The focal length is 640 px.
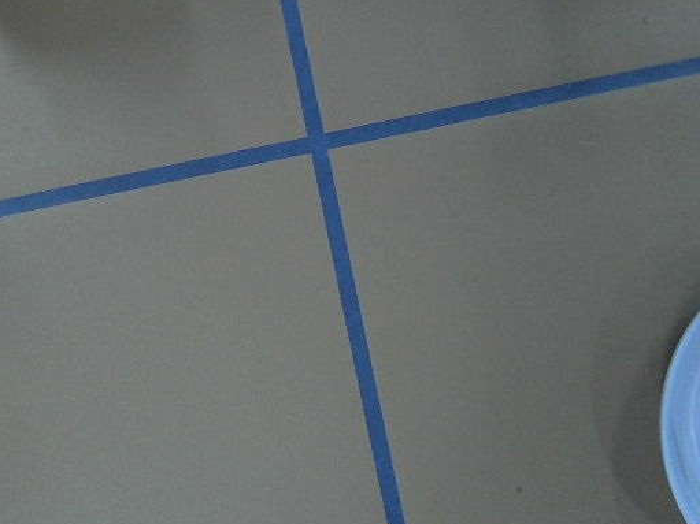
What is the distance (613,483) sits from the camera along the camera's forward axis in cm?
36.9

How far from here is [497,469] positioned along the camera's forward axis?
0.366 metres

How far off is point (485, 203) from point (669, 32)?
149mm

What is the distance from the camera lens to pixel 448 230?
371mm

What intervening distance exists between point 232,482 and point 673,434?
0.250 metres

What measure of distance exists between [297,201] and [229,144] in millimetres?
52

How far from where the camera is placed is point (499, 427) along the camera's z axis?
1.206 feet

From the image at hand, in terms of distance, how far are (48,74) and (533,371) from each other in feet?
1.085

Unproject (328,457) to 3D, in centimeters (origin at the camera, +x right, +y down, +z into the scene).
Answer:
(-1.3, 11.2, 36.3)

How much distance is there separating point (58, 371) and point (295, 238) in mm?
156

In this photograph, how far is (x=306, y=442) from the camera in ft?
1.192

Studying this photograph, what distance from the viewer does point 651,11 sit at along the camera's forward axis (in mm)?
380

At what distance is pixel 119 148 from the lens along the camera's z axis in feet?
1.204

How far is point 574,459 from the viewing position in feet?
1.209

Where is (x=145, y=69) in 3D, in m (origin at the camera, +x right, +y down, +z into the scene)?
(-0.119, -0.113, 0.369)

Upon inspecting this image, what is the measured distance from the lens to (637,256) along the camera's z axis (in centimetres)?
37.5

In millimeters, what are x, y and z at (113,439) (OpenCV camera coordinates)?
(-136, 102, 360)

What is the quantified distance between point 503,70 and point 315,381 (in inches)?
8.32
